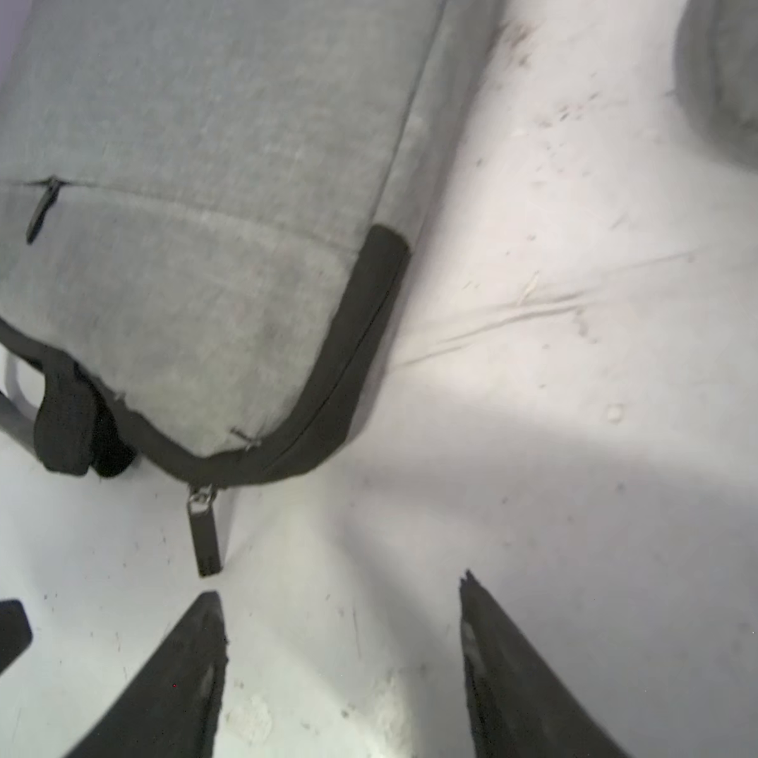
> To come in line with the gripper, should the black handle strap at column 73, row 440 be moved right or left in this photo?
Right.
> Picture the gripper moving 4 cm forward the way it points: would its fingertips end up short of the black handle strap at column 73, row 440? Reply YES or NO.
YES.
